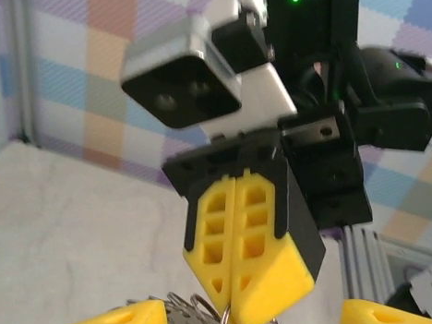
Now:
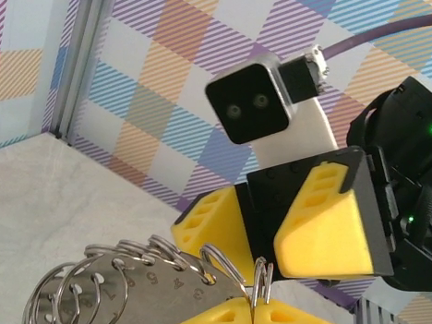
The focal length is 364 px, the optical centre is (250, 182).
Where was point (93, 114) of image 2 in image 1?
[53, 112]
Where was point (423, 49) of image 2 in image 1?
out of view
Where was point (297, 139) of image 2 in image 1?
moved
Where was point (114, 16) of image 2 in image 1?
[40, 9]
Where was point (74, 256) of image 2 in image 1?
[72, 253]
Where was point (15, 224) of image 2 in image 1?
[9, 237]
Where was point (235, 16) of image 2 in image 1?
out of view
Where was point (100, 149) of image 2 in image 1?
[70, 142]
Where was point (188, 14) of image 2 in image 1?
out of view
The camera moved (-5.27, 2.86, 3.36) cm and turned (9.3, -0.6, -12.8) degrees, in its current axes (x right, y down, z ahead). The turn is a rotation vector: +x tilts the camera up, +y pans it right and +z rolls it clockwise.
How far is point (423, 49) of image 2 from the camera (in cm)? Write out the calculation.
Match in image 1: out of view, so can't triangulate
Estimated depth ≈ 57.3 cm
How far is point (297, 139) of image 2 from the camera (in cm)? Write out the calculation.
Match in image 1: it moved, so can't triangulate
Estimated depth ≈ 21.0 cm
